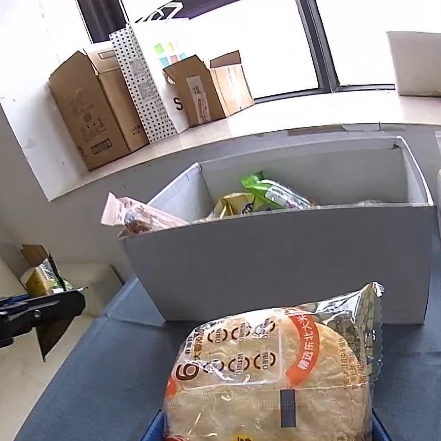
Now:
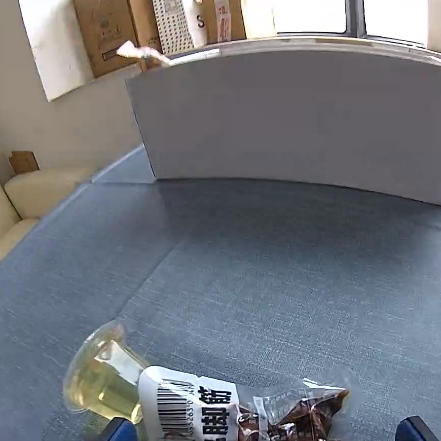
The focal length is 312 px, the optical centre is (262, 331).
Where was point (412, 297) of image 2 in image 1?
out of view
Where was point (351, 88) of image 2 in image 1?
[320, 244]
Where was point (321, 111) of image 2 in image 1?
[297, 266]
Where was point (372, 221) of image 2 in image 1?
hidden
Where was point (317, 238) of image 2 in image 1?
hidden
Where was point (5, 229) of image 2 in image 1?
hidden
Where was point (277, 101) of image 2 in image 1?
[256, 261]
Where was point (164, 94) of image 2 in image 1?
[156, 255]
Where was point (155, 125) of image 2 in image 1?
[154, 279]
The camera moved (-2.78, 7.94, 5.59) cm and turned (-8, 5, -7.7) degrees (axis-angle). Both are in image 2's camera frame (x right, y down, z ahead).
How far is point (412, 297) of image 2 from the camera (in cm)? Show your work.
Same point in image 1: out of view, so can't triangulate
Depth by eye ≈ 16.3 cm
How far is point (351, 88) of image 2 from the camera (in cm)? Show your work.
Same point in image 1: (320, 244)
Lens distortion: too large to triangulate
Depth by eye ≈ 16.5 cm
